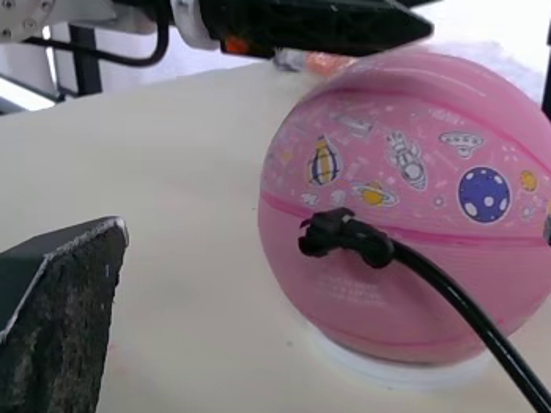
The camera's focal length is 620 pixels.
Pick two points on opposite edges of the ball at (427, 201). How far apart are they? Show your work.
Actual span ~ 15.9 cm
Edges: (285, 291), (549, 125)
Span in the image = sqrt((549 - 285)**2 + (291 - 125)**2) = 312 px
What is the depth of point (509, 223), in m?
0.282
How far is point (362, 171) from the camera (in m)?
0.288
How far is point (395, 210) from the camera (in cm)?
28.2
